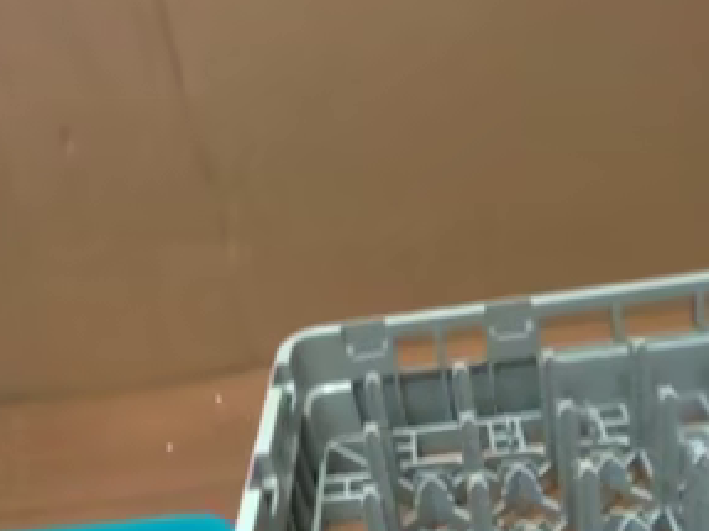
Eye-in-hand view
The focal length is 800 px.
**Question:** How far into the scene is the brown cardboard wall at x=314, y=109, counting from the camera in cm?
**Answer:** Roughly 60.7 cm

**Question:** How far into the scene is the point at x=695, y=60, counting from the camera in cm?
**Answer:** Roughly 57.9 cm

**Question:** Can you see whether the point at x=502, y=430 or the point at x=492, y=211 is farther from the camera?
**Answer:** The point at x=492, y=211

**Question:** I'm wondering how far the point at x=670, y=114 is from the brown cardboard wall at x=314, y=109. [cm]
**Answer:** Roughly 26.1 cm

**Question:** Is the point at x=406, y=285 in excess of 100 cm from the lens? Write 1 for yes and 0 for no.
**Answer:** 0

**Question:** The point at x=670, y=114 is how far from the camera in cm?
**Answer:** Roughly 59.4 cm

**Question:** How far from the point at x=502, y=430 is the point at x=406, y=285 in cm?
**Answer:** Roughly 16.9 cm

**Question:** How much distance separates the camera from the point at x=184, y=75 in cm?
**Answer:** Roughly 60.2 cm

